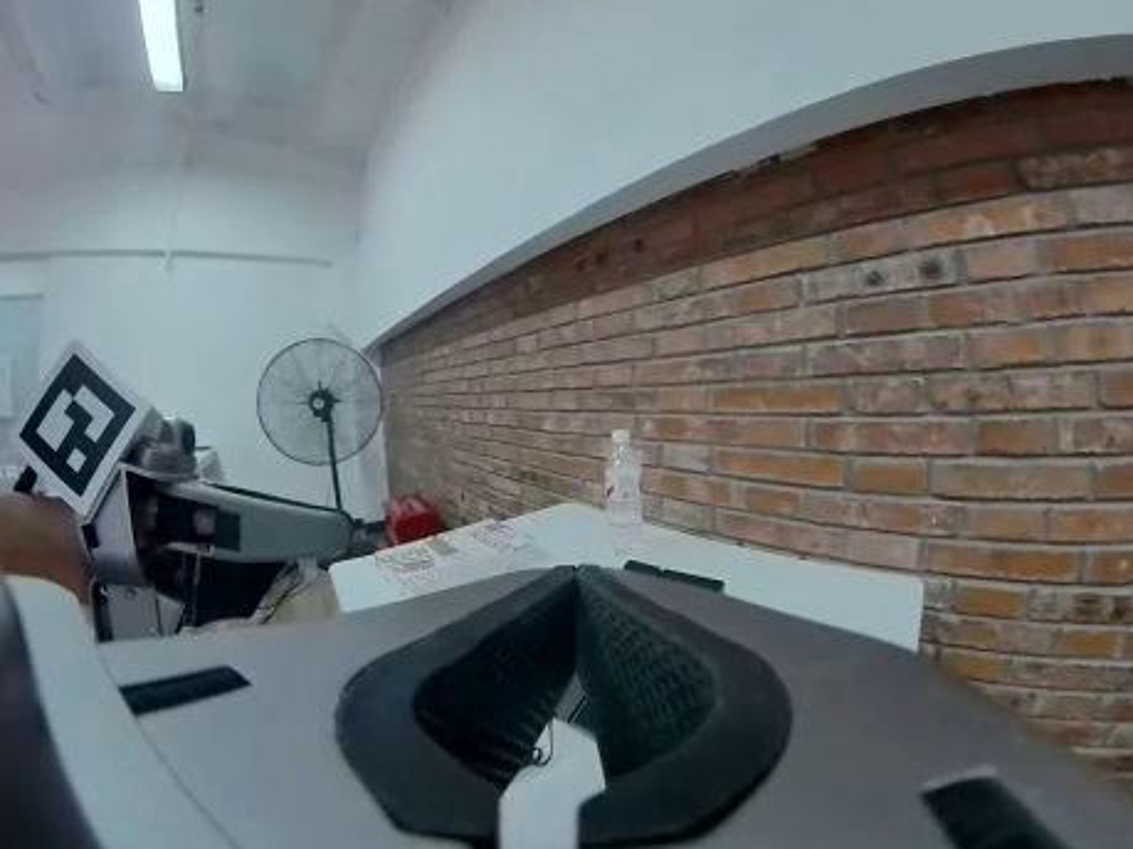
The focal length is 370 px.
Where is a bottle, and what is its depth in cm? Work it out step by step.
Position in the image: (625, 472)
Endpoints: (623, 430), (623, 544)
Size in the image = 544 - 430 = 114 px
Physical size ~ 21.2 cm
Depth = focal length * physical size / size in the image = 370 * 21.2 / 114 = 68.8 cm
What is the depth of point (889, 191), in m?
0.428
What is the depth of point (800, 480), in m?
0.557
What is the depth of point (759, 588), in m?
0.489
